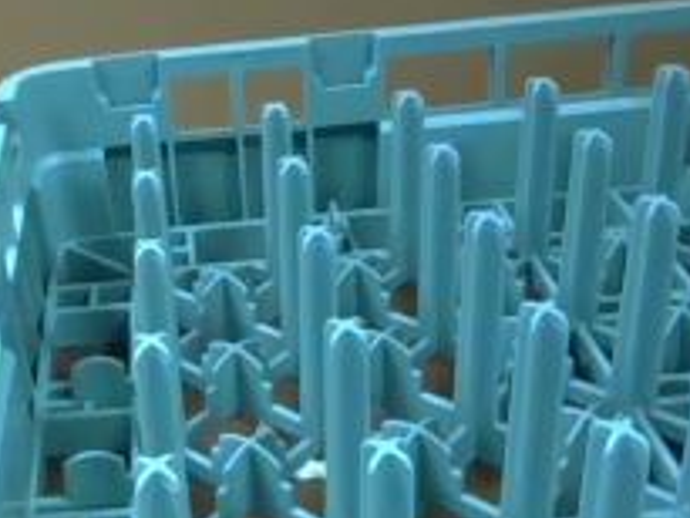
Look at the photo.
Taking depth into account, point (435,408) and point (254,284) are 4 inches apart.
The direct distance between point (159,136) and point (233,459) works out to 7 inches.
Point (483,223) has a depth from the camera of 14 inches.
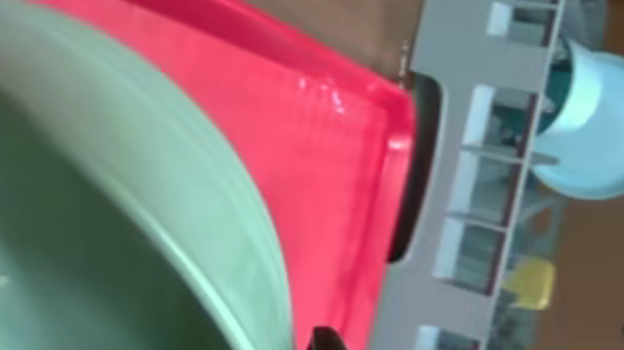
Taking depth into account, point (249,68) and point (289,172) are 3 inches apart.
The direct distance between point (262,236) and point (332,240) works out to 15 inches.
Point (262,236) has a depth from the camera of 4 inches.
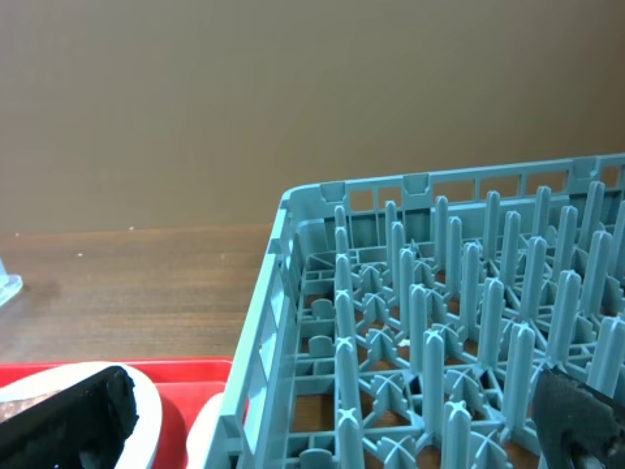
Taking depth into account, point (89,25) and point (483,420) are 26 inches apart.
The direct distance between point (176,274) and point (620,158) works out to 21 inches.
Point (176,274) has a depth from the camera of 22 inches.
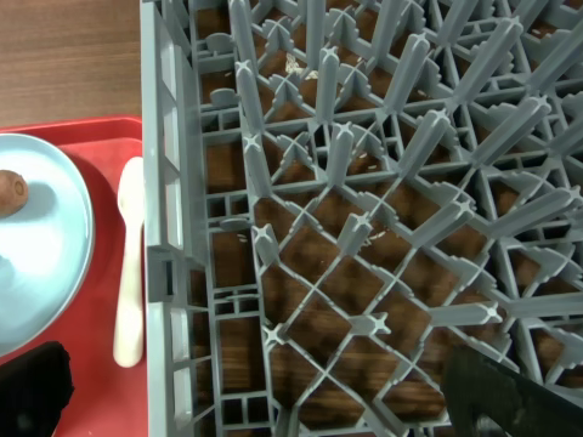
Taking depth into account, point (531,410) and point (158,131) are 8 inches apart.
The direct distance between point (86,100) and point (102,335) works out to 8 inches.
Point (86,100) has a depth from the camera of 13 inches.
